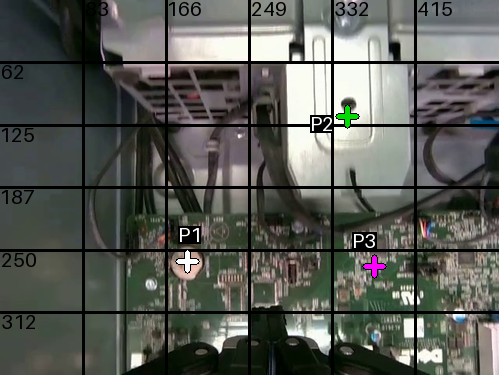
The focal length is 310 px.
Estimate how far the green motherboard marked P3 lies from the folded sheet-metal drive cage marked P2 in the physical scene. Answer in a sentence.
Measured in 3D, the distance from the folded sheet-metal drive cage marked P2 to the green motherboard marked P3 is 120 mm.

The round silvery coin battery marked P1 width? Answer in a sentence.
Measured across, the round silvery coin battery marked P1 comes to 21 mm.

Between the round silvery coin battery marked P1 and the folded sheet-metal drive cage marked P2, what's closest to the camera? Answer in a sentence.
In the comparison between the round silvery coin battery marked P1 and the folded sheet-metal drive cage marked P2, the closer to the camera is the folded sheet-metal drive cage.

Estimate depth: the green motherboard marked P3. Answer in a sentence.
The green motherboard marked P3 lies at roughly 201 mm from the camera.

